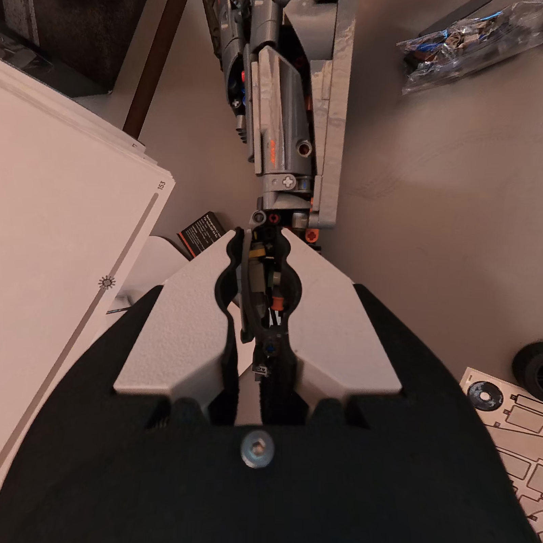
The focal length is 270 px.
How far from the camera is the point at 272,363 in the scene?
0.14m

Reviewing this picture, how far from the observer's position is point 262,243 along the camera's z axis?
0.15 meters

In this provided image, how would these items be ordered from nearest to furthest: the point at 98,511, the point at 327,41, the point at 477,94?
the point at 98,511 → the point at 327,41 → the point at 477,94

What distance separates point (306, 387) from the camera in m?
0.07

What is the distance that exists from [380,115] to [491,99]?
0.251ft

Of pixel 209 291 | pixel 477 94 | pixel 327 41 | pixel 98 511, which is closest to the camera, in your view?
pixel 98 511

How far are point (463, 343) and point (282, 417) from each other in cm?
17.3

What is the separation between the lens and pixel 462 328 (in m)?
0.23

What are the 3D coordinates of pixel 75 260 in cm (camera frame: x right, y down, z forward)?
(-8.2, -0.5, 11.0)

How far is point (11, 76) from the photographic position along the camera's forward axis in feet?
0.36

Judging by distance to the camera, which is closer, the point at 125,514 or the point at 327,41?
the point at 125,514

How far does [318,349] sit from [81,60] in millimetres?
309

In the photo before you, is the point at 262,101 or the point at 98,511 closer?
the point at 98,511

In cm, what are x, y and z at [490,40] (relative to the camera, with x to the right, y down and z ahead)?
(15.0, -16.0, 18.9)

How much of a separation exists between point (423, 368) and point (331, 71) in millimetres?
119

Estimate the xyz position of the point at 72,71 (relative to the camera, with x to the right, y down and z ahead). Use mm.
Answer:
(-175, -175, 224)

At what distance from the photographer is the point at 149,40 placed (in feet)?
0.81

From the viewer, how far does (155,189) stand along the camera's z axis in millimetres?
136

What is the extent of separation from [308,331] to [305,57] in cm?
12.4

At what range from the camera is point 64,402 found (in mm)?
60

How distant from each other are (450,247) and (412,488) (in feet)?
0.72

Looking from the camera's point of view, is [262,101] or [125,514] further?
[262,101]

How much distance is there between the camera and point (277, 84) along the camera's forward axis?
0.382 feet
